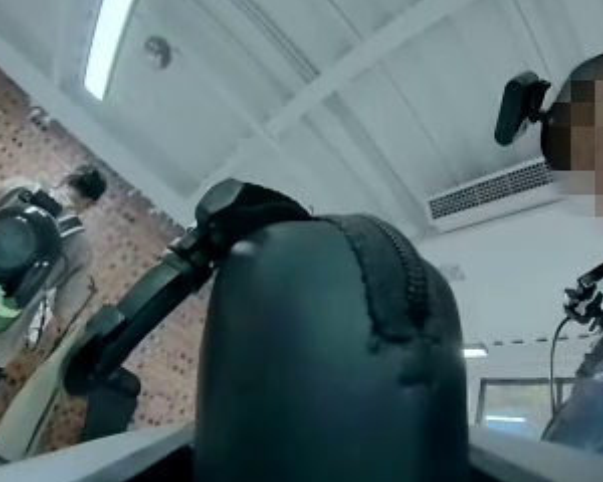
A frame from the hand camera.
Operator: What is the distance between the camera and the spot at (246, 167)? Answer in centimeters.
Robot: 255.9 cm
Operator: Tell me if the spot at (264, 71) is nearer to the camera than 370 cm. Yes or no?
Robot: yes
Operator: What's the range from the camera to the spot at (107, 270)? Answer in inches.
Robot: 89.1 in
